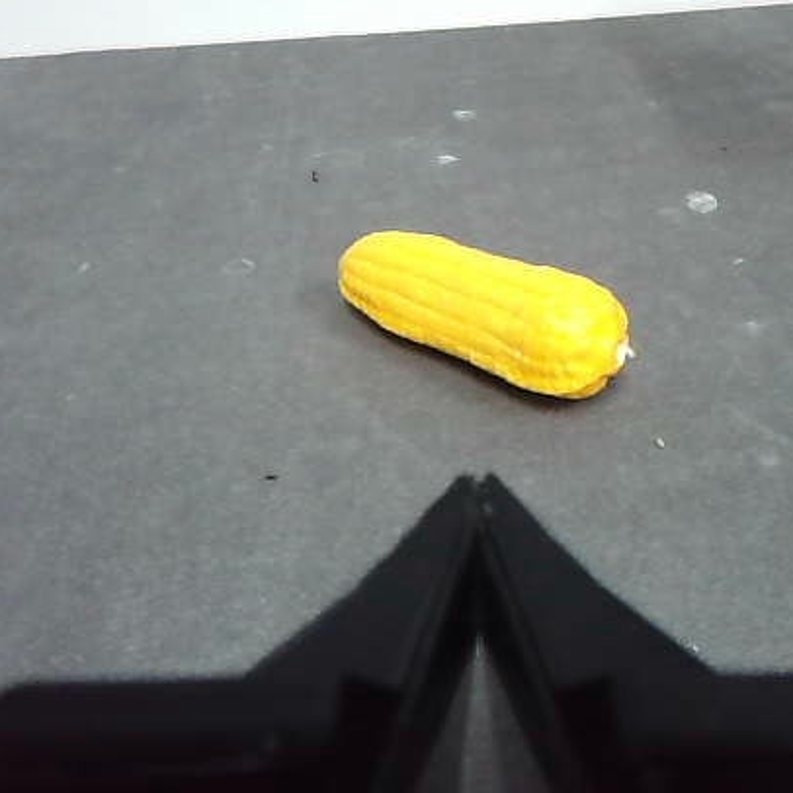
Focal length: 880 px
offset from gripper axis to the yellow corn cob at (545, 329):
23mm right and 36mm down
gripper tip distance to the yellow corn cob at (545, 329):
183mm
